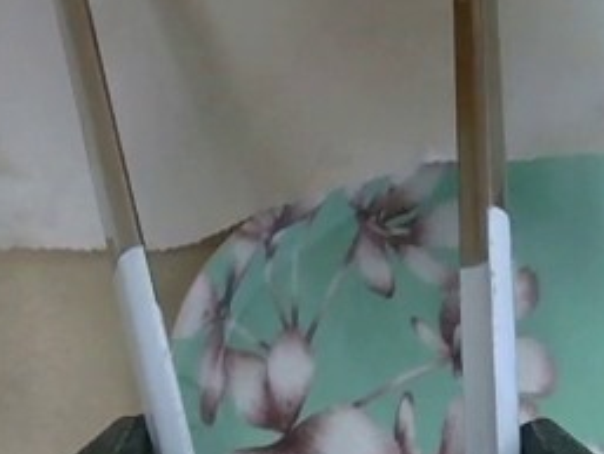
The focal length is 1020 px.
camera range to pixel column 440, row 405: 9 inches.
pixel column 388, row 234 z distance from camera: 9 inches.
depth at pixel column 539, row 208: 10 inches.
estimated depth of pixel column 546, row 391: 9 inches.
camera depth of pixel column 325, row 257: 9 inches.
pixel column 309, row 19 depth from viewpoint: 10 inches.
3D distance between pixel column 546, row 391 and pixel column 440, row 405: 1 inch.
